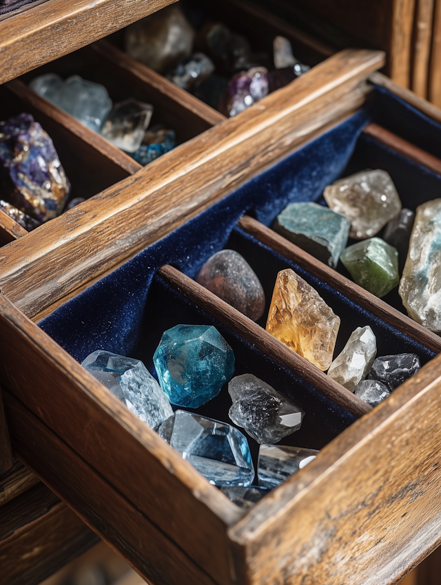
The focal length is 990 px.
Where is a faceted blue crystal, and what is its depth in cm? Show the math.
Pixel: (210, 448)
Opposite edges: (168, 419), (253, 477)
Size in the image = √((253 − 168)² + (477 − 419)²) = 103 px
Physical size ≈ 4.7 cm
Distance from the camera = focal length × physical size / size in the image = 990 × 4.7 / 103 = 45.2 cm
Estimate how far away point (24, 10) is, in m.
0.46
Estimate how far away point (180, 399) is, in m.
0.50
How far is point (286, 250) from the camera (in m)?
0.52
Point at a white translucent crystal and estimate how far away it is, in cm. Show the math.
Pixel: (131, 385)
Opposite edges: (91, 353), (168, 417)
Size in the image = √((168 − 91)² + (417 − 353)²) = 100 px
Physical size ≈ 4.8 cm
Distance from the camera = focal length × physical size / size in the image = 990 × 4.8 / 100 = 47.5 cm
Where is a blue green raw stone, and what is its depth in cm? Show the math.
Pixel: (193, 364)
Opposite edges: (185, 406), (200, 325)
Size in the image = √((200 − 185)² + (406 − 325)²) = 82 px
Physical size ≈ 4.1 cm
Distance from the camera = focal length × physical size / size in the image = 990 × 4.1 / 82 = 49.5 cm
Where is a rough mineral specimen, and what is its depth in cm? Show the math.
Pixel: (302, 319)
Opposite edges: (278, 274), (329, 366)
Size in the image = √((329 − 278)² + (366 − 274)²) = 105 px
Physical size ≈ 5.3 cm
Distance from the camera = focal length × physical size / size in the image = 990 × 5.3 / 105 = 50.0 cm
